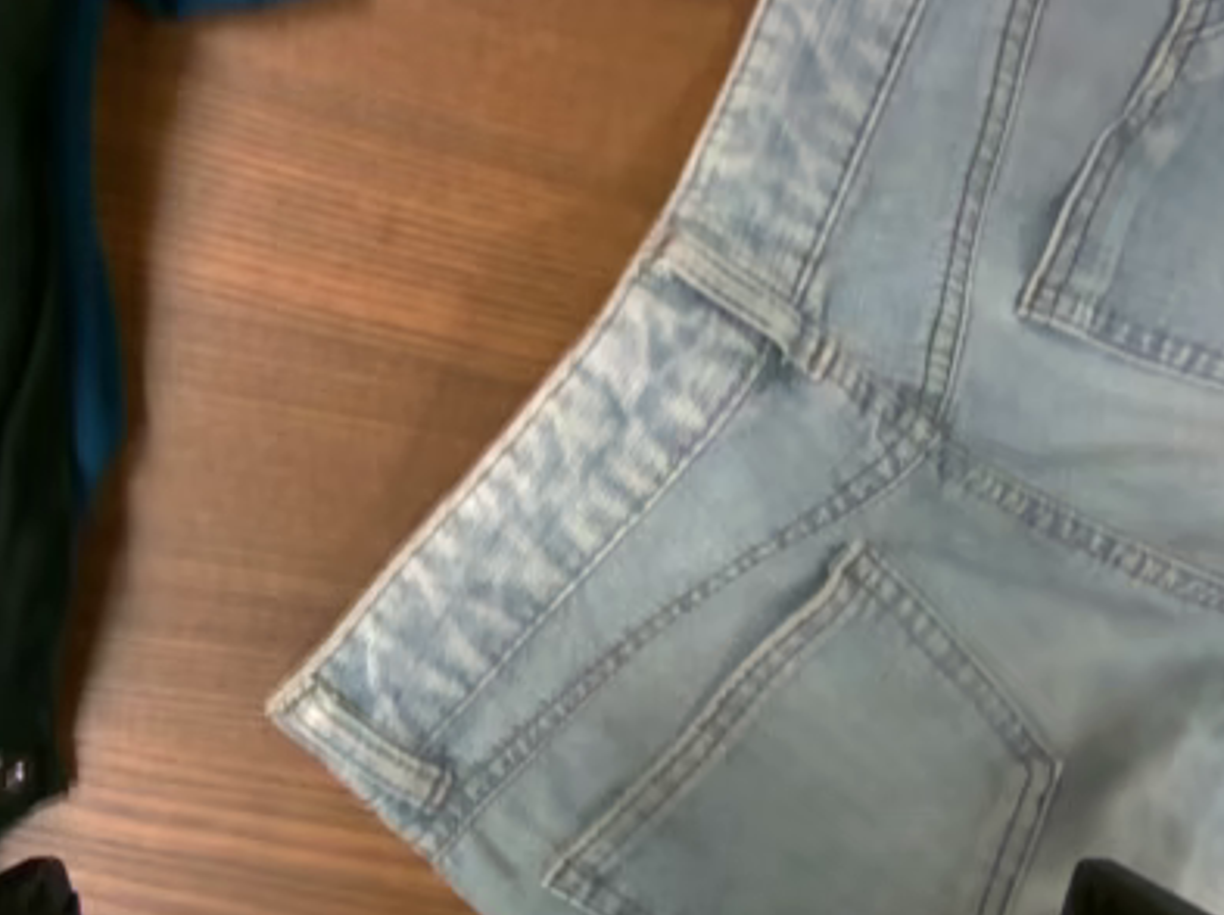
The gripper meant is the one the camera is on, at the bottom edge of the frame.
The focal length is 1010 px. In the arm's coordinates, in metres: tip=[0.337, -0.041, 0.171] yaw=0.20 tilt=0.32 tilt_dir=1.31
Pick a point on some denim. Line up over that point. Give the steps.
Denim: pixel (995, 552)
Where the gripper would land: (477, 561)
Error right in the picture: about 0.152 m
Error up in the picture: about 0.000 m
Picture right, in the arm's axes = (cos(yaw), sin(yaw)) = (cos(0.20), sin(0.20)) = (0.980, 0.199)
Picture up, in the arm's axes = (-sin(yaw), cos(yaw)) = (-0.199, 0.980)
Move = error right * picture right + error up * picture up = 0.152 * (0.980, 0.199) + 0.000 * (-0.199, 0.980) = (0.149, 0.030) m
Goal = tip + move = (0.337, -0.041) + (0.149, 0.030) = (0.486, -0.011) m
Distance to move = sqrt(0.149^2 + 0.030^2) = 0.152 m
Lined up to begin with (within 0.02 m)? 0.152 >= 0.02, so no
